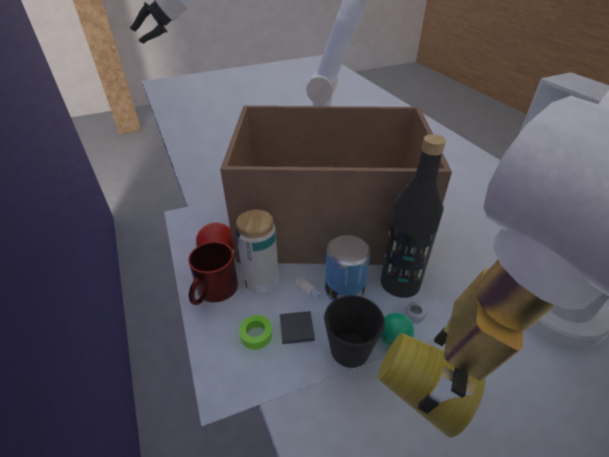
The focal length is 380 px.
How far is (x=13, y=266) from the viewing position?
629 millimetres

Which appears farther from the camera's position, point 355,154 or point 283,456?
point 355,154

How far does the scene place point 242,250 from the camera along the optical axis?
2.103 ft

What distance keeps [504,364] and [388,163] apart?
1.599ft

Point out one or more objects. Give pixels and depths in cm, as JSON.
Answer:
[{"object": "ball", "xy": [396, 327], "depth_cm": 58.8}, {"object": "can", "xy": [346, 266], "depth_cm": 61.8}, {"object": "mug", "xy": [212, 281], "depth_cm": 65.6}]

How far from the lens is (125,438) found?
97.1cm

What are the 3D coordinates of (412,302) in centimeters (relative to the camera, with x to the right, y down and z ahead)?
(19.2, 13.0, 67.1)

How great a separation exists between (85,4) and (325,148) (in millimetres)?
2027

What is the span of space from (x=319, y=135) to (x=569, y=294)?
65.9cm

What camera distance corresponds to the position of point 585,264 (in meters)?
0.241

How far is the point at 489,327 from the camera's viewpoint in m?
0.314

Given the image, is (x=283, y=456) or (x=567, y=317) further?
(x=567, y=317)

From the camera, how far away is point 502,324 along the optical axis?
316 millimetres

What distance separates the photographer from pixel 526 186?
10.02 inches

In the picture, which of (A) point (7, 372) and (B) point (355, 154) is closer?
(A) point (7, 372)

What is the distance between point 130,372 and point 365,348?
101.3 centimetres

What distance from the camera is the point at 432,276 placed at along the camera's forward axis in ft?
2.434

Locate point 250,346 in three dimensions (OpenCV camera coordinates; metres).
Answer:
(-0.088, 0.192, 0.616)
